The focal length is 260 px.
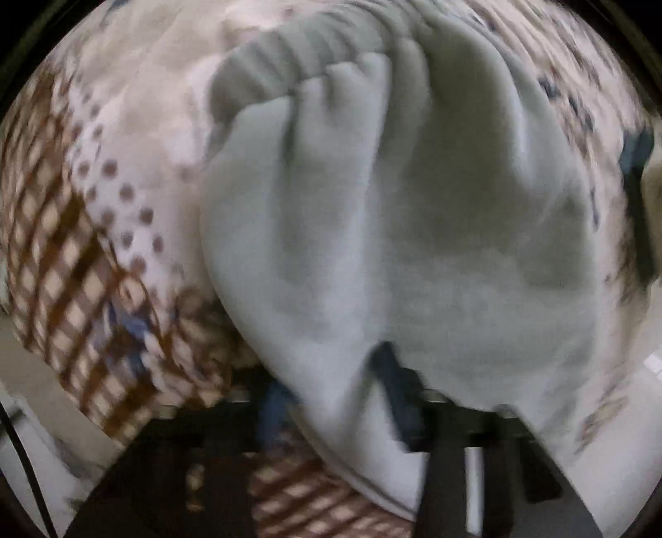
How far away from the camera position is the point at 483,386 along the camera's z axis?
12.0 cm

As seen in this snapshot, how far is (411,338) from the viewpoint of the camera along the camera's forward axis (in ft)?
0.370

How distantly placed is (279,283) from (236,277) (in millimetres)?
15

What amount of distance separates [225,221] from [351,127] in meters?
0.056

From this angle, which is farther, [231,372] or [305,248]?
[231,372]

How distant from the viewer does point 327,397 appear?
0.095m

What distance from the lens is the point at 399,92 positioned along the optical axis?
90 mm

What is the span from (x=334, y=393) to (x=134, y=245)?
0.116 metres

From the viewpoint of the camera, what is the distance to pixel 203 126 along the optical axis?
97mm

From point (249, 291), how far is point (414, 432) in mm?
71

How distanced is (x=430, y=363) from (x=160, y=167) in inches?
6.60

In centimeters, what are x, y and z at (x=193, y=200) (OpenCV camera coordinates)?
(-6.6, -3.8, 10.0)

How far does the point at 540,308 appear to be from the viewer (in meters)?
0.115

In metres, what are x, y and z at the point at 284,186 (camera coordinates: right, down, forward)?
(-0.018, -0.033, 0.082)

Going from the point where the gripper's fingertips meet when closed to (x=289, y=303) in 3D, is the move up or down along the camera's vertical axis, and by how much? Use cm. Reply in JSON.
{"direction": "up", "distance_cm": 2.7}

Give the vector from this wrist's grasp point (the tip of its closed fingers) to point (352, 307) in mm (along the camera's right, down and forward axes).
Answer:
(7, -24, -32)

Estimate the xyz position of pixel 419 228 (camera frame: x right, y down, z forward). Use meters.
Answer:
(0.038, -0.023, 0.106)

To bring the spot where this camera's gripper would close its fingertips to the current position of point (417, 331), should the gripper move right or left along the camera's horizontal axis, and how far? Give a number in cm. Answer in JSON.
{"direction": "right", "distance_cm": 3.9}

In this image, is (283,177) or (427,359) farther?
(427,359)

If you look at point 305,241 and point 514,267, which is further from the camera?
point 514,267

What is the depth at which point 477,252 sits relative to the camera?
0.108 meters

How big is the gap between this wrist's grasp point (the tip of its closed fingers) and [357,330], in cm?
3.4

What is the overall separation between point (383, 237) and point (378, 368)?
0.180ft

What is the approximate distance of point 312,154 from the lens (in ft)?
0.259

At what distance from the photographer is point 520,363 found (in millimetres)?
120
